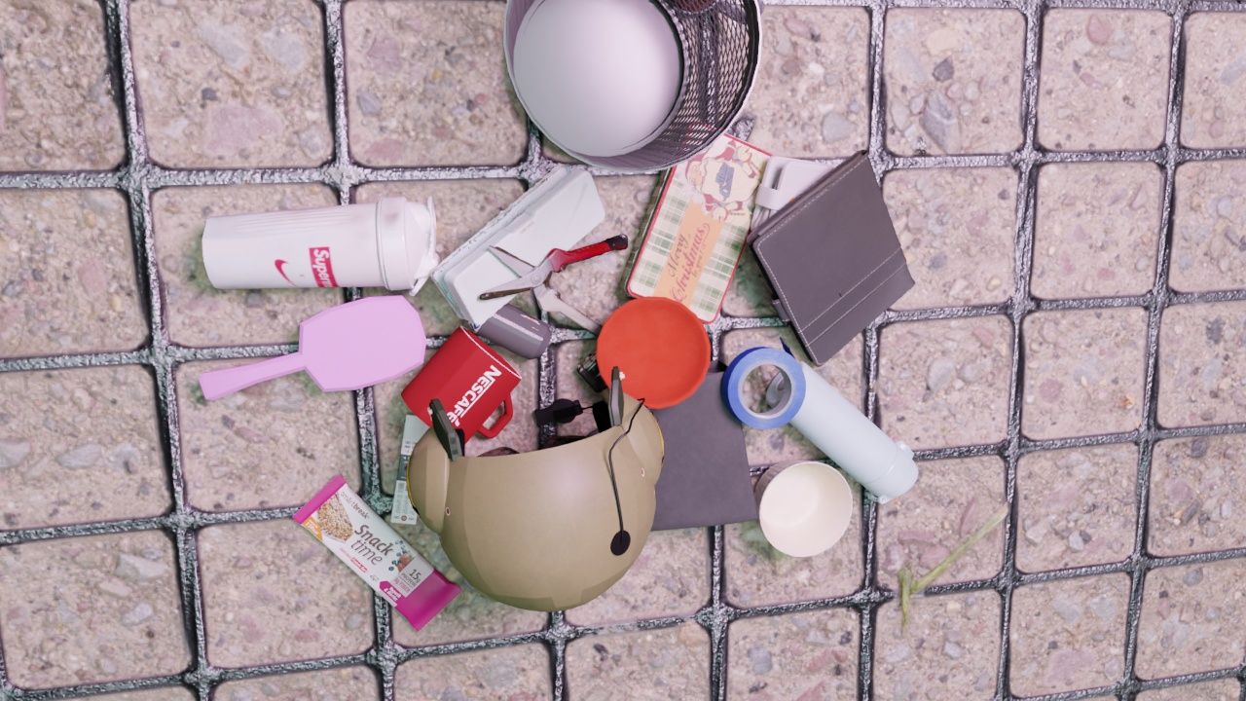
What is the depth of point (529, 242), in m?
0.898
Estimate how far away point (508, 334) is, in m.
0.946
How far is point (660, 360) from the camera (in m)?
0.952
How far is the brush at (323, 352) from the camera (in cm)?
93.7
